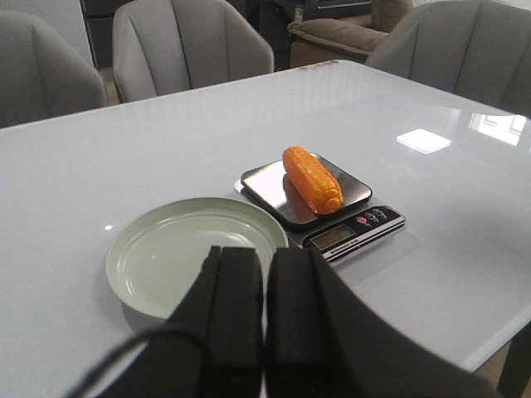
distance camera the plate at (153, 263)
A) 45.9 centimeters
B) 31.1 centimeters
C) 67.8 centimeters
D) 21.0 centimeters
A)
The corn at (316, 184) and the plate at (153, 263): distance?
A) 4.4 centimeters
B) 9.5 centimeters
C) 20.6 centimeters
D) 44.6 centimeters
C)
What width must the gripper clear to close on the corn?
A) 4.4 centimeters
B) 1.8 centimeters
C) 2.8 centimeters
A)
From this vantage point, how far off is the corn?
A) 88.0 centimeters
B) 47.8 centimeters
B)
